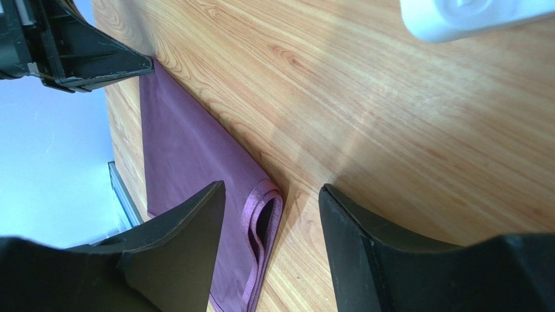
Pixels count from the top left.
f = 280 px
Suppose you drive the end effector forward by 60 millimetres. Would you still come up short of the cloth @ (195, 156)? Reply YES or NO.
YES
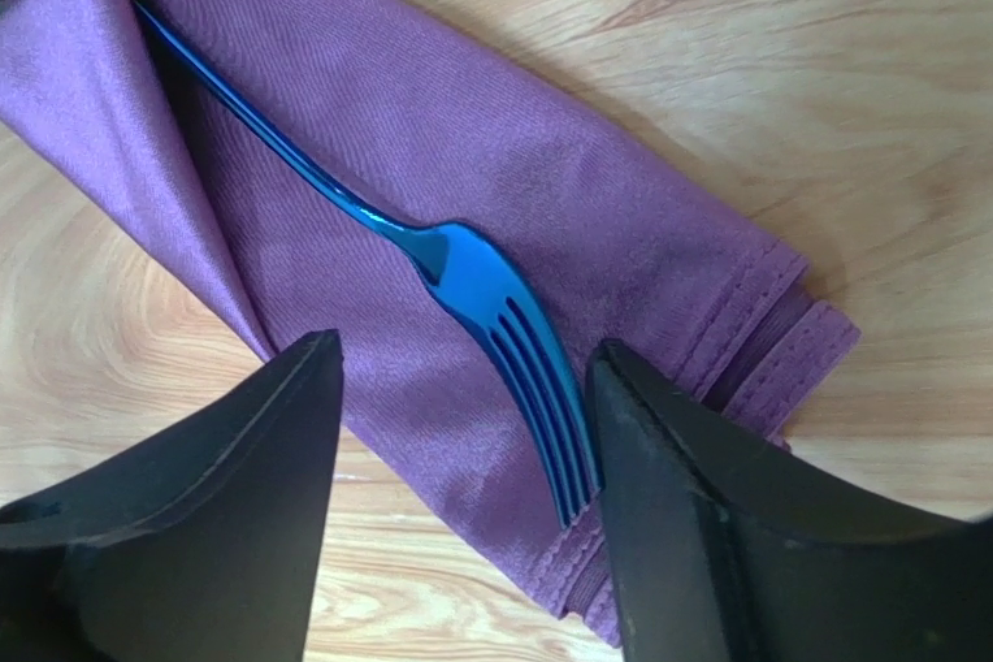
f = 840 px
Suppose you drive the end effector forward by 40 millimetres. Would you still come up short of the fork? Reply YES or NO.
NO
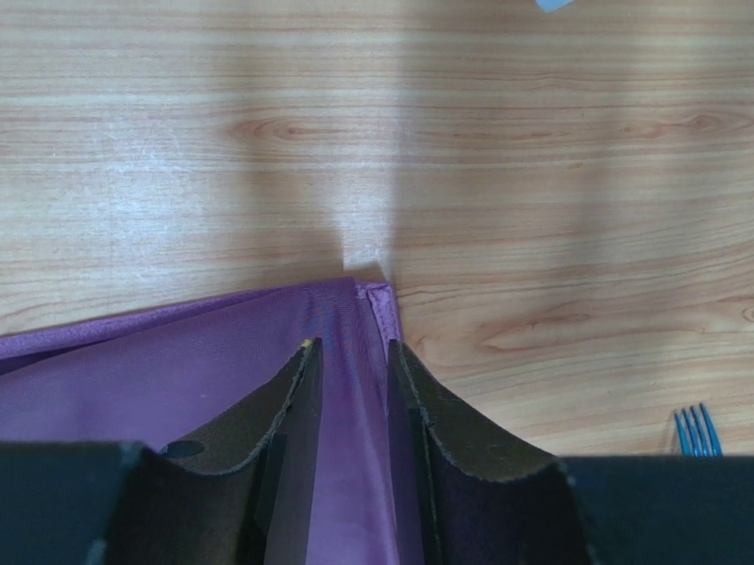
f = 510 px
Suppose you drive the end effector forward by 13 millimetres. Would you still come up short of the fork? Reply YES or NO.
YES
